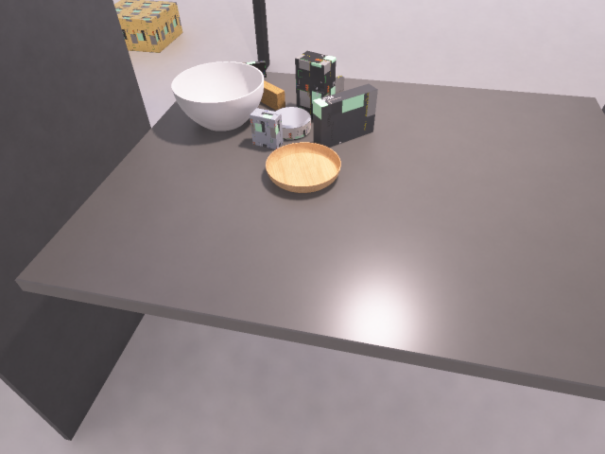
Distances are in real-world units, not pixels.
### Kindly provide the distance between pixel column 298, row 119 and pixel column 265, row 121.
8.6cm

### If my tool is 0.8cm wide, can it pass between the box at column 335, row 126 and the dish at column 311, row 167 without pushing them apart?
yep

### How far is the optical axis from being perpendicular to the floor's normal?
44 degrees

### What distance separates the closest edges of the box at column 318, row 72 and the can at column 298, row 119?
2.0cm

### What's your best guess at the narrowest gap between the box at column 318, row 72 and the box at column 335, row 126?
5.9cm

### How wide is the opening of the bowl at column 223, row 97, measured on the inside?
18.9cm

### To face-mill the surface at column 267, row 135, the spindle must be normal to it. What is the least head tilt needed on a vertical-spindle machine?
90 degrees

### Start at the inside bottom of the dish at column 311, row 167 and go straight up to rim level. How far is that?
1.9cm

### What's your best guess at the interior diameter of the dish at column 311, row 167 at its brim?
13.8cm

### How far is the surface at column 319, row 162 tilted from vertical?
90 degrees

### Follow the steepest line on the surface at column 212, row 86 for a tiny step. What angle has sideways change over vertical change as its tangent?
28 degrees

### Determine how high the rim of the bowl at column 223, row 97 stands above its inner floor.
9.0cm

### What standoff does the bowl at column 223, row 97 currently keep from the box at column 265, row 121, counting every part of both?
2.1cm

